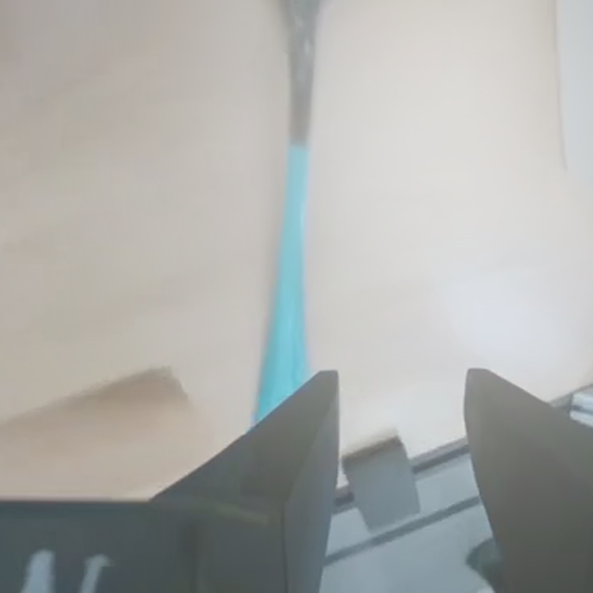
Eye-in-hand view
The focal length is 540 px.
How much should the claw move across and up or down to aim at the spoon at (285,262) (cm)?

2.8 cm to the left, 1.4 cm up

